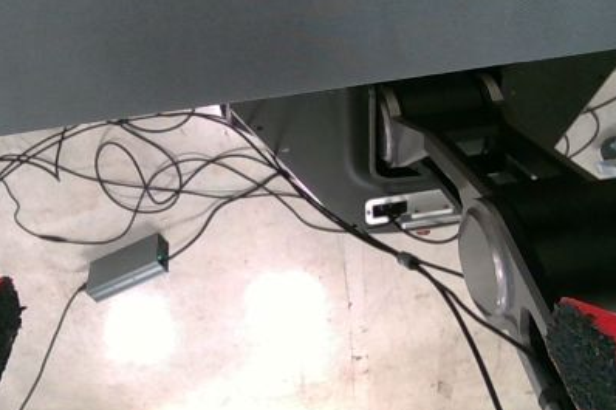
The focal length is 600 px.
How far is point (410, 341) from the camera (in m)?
1.734
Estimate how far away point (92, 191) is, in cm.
134.9
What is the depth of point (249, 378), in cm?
179.8
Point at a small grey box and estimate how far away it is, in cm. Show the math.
Pixel: (127, 269)
Edges: (84, 287), (168, 248)
Apparent span = sqrt((168 - 84)^2 + (287 - 248)^2) = 93 px
True span ≈ 22.1 cm
Depth = focal length * true span / apparent span = 600 * 22.1 / 93 = 142.6 cm
